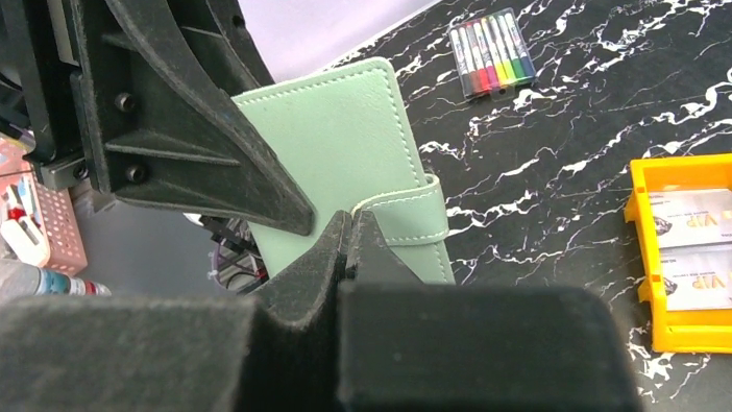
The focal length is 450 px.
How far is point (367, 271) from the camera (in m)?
0.090
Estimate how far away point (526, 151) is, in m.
0.594
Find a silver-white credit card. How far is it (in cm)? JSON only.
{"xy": [699, 218], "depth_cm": 46.9}
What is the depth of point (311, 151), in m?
0.160
